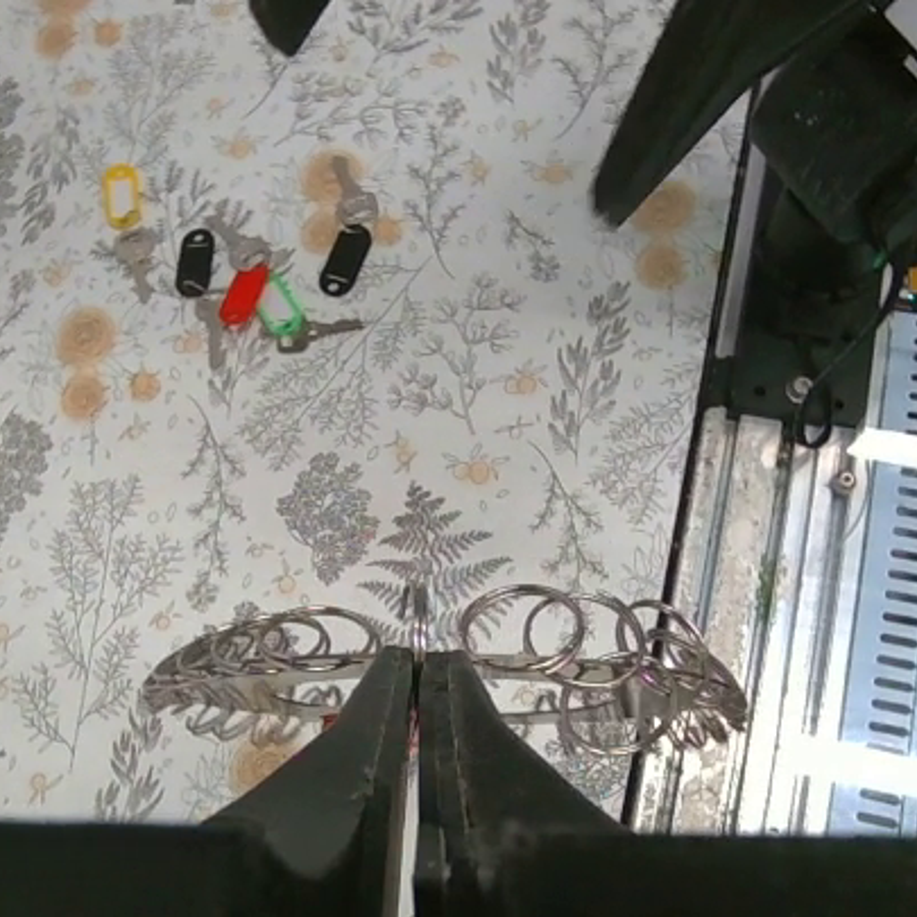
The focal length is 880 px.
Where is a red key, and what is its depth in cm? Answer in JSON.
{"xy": [238, 306], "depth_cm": 52.4}
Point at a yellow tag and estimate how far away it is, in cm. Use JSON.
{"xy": [123, 180], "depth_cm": 56.7}
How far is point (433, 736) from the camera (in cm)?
10.1
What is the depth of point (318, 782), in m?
0.087
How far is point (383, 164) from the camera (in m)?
0.546
